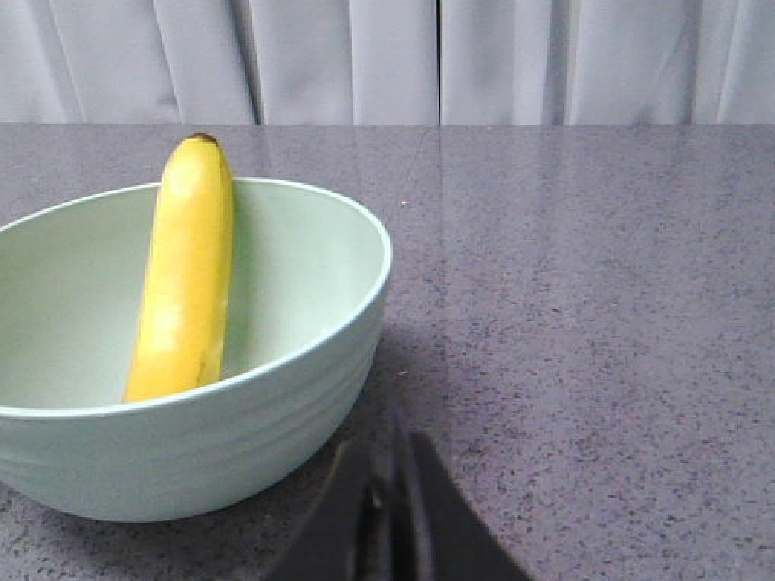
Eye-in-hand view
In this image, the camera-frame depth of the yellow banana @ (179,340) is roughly 343 mm.
